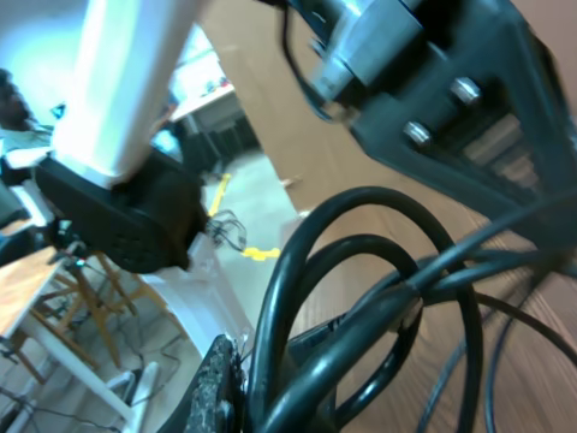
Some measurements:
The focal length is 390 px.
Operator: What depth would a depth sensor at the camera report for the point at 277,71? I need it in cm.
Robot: ~82.2 centimetres
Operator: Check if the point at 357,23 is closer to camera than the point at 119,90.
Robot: yes
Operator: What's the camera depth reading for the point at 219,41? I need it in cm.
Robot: ~78.5 centimetres
